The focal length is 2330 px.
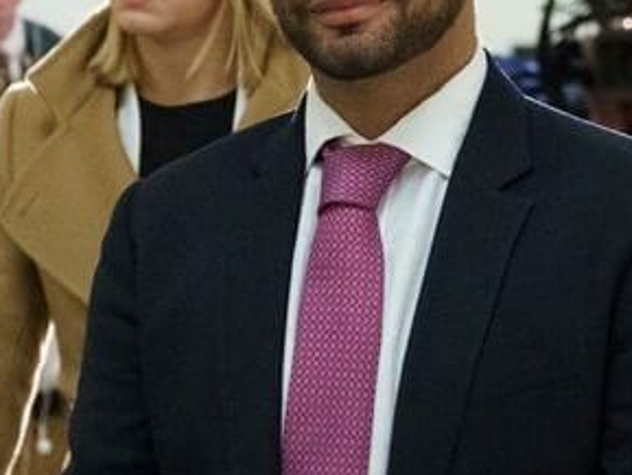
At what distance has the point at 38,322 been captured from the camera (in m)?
2.45

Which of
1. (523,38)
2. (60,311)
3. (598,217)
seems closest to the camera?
(598,217)

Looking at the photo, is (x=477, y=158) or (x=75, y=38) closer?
(x=477, y=158)

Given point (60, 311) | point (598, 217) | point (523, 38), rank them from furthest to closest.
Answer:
1. point (523, 38)
2. point (60, 311)
3. point (598, 217)

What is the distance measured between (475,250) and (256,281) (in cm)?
18

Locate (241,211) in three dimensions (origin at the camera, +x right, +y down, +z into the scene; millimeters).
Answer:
(-58, -20, 1830)

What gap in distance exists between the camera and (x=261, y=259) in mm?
1796

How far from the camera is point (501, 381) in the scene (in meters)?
1.68

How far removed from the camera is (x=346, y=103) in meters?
1.82

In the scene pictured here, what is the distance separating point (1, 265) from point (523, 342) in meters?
0.86

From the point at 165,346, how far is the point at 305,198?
0.16 metres

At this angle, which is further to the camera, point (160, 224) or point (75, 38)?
point (75, 38)

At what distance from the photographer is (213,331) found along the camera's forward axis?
5.85 feet

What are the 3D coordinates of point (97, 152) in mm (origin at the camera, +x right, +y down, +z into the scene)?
(-225, -88, 2424)

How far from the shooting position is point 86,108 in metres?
2.47

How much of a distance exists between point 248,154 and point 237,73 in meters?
0.62

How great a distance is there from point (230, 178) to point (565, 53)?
5.27 ft

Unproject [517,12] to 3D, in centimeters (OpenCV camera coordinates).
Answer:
(61, -68, 707)

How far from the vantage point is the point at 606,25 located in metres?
3.32

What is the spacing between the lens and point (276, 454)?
1730 millimetres

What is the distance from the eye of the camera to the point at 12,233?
7.78 ft

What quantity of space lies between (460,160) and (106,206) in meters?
0.69
